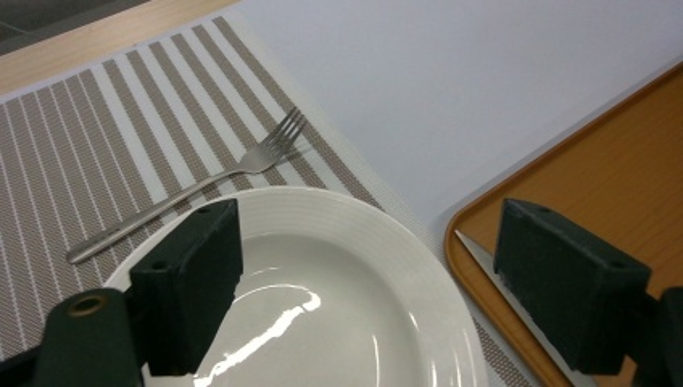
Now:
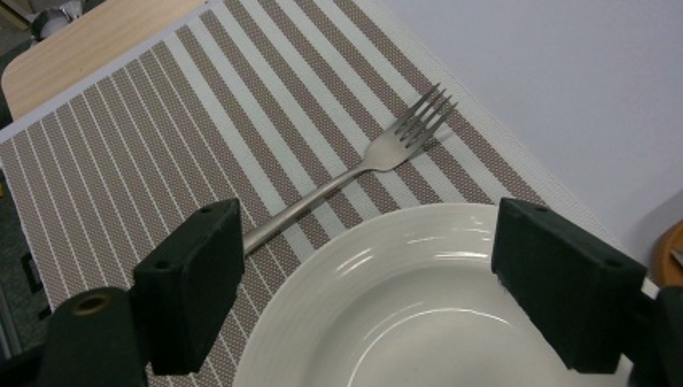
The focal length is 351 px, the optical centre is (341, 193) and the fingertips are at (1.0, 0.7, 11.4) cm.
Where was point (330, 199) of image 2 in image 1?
[206, 194]
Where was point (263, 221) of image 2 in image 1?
[146, 209]
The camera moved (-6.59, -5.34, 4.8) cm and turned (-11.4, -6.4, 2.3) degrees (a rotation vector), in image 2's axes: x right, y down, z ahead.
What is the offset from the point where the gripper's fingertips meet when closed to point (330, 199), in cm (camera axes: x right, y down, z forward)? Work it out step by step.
Match in image 1: (206, 194)
Lens distortion: small
Without the rotation = (206, 194) rotated by (11.4, 6.4, -2.3) degrees = (246, 129)
Shift in x = 246 − 330 = -84 px
Pixels from centre = 246 − 341 = -95 px
Depth = (focal length × move right − pixels from centre × move ahead) / shift = (351 × (-6.59) − (-95) × 4.8) / (-84) = (-2313.09 − (-456)) / (-84) = -1857.09 / (-84) = 22.1 cm
Right of the camera = (x − centre x) × depth / focal length = (330 − 341) × 22.1 / 351 = -0.7 cm
Down from the camera = (y − centre y) × depth / focal length = (199 − 193) × 22.1 / 351 = 0.4 cm
From the fingertips = (right, down, depth) − fingertips = (-0.7, 0.4, 22.1) − (1.0, 0.7, 11.4) = (-1.7, -0.3, 10.7) cm
Would closing now pinch that exact spot? no
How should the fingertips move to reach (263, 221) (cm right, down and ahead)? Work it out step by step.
Match in image 1: (146, 209)
Lens distortion: small
Without the rotation = (146, 209) rotated by (11.4, 6.4, -2.3) degrees = (193, 146)
Shift in y = 146 − 221 = -75 px
Pixels from centre = 146 − 193 = -47 px
Depth = (focal length × move down − pixels from centre × move ahead) / shift = (351 × (-5.34) − (-47) × 4.8) / (-75) = (-1874.34 − (-225.6)) / (-75) = -1648.74 / (-75) = 22.0 cm
Right of the camera = (x − centre x) × depth / focal length = (263 − 341) × 22.0 / 351 = -4.9 cm
Down from the camera = (y − centre y) × depth / focal length = (221 − 193) × 22.0 / 351 = 1.8 cm
From the fingertips = (right, down, depth) − fingertips = (-4.9, 1.8, 22.0) − (1.0, 0.7, 11.4) = (-5.9, 1.1, 10.6) cm
Would closing now pinch that exact spot? no
